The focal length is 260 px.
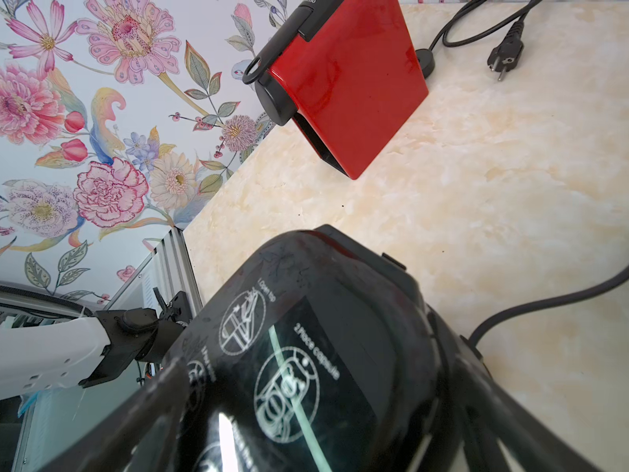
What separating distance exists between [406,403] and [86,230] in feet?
2.526

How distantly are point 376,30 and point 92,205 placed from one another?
2.155 ft

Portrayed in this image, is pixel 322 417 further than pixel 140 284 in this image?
No

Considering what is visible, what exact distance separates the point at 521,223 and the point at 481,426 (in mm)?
261

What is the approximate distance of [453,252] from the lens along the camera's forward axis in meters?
0.299

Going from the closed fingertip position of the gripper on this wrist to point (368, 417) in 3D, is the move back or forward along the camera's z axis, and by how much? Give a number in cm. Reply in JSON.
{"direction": "back", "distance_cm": 2.6}

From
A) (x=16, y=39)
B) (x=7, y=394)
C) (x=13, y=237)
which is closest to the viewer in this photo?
(x=7, y=394)

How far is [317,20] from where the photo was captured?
296mm

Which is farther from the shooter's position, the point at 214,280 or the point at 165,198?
the point at 165,198

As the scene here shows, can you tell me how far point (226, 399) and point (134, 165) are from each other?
658mm

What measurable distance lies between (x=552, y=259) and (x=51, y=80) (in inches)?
30.44

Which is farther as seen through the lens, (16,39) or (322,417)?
(16,39)

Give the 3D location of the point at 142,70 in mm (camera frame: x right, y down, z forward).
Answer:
(-340, -305, 515)

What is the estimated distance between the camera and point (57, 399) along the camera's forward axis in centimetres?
65.2

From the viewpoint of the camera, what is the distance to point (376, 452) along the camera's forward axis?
0.220 feet

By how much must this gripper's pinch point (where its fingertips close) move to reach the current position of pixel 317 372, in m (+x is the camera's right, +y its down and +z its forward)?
(-0.001, -0.010, -0.017)

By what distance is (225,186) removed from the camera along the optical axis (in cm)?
65.1

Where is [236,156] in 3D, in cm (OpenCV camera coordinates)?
(-20.7, -19.8, 69.6)

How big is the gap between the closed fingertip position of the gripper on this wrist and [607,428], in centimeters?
24.8

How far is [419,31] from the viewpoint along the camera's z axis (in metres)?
0.491

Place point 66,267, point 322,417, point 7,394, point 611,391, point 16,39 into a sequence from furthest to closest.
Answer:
point 66,267 > point 16,39 > point 7,394 > point 611,391 > point 322,417

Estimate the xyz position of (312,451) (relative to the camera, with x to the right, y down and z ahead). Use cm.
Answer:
(0.0, 5.3, 7.2)

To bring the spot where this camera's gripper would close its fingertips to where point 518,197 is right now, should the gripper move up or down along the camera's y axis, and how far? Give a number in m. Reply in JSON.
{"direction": "up", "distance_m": 0.087}

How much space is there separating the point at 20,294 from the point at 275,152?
0.632m

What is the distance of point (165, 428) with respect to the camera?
8.5cm

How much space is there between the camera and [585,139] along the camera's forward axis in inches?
10.68

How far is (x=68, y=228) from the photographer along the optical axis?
59.2cm
